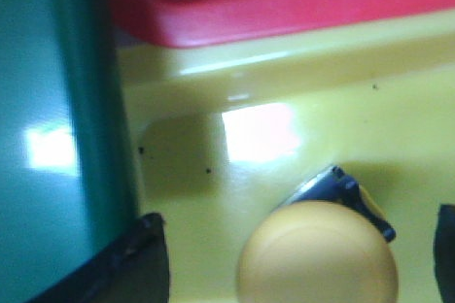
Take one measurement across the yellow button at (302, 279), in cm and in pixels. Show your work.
Real size: about 3.8 cm
Edge pixels: (237, 277), (396, 283)
Apparent size = sqrt((396 - 237)^2 + (283 - 277)^2) = 159 px
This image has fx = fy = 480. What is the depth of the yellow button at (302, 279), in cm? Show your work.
Depth = focal length * real size / apparent size = 480 * 3.8 / 159 = 11.5 cm
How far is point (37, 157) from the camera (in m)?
0.124
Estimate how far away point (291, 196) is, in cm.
18.5
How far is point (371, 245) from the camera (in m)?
0.112
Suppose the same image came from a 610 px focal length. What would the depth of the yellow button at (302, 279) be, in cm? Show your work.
Depth = focal length * real size / apparent size = 610 * 3.8 / 159 = 14.6 cm
